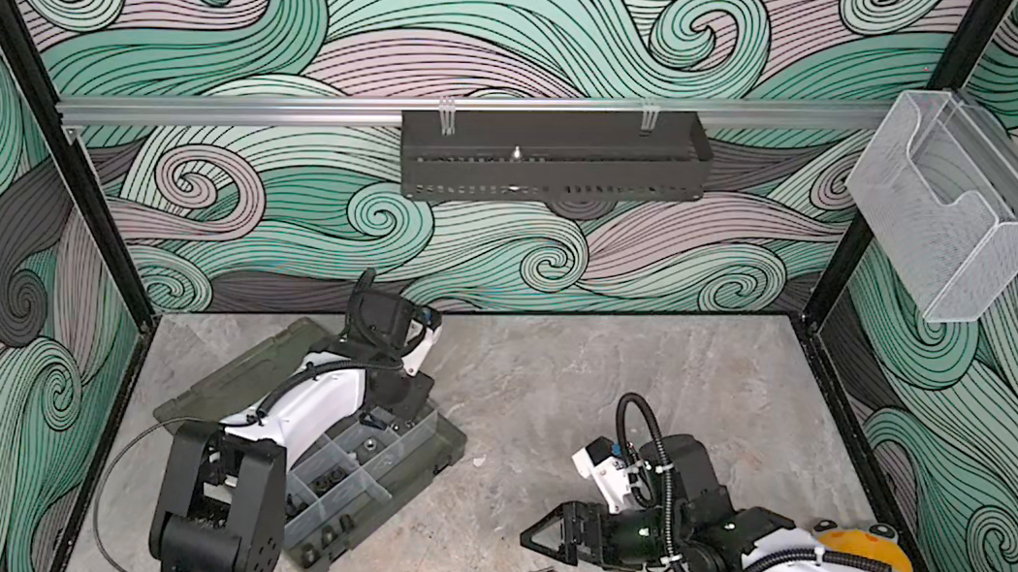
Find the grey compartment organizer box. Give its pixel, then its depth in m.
(369, 467), 0.978 m
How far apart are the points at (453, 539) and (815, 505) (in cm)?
51.5
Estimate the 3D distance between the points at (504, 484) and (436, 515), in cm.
10.9
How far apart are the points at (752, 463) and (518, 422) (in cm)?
35.1
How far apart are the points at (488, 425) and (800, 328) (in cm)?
59.6
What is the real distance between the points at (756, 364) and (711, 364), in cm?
7.6
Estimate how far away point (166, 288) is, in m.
1.24
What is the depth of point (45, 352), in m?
0.98
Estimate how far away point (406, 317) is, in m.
0.84
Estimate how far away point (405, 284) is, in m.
1.23
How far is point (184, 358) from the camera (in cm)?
118.8
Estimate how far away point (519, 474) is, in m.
1.03
